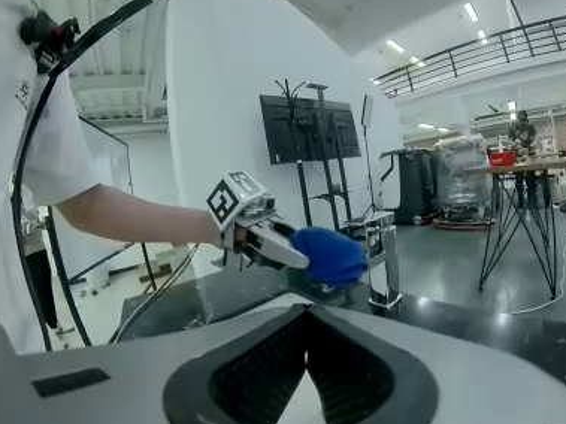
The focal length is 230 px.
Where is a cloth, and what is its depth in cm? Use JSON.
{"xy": [336, 259], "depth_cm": 29.3}
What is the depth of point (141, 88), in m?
2.430
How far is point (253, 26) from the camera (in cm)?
217.3
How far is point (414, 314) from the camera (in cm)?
34.2
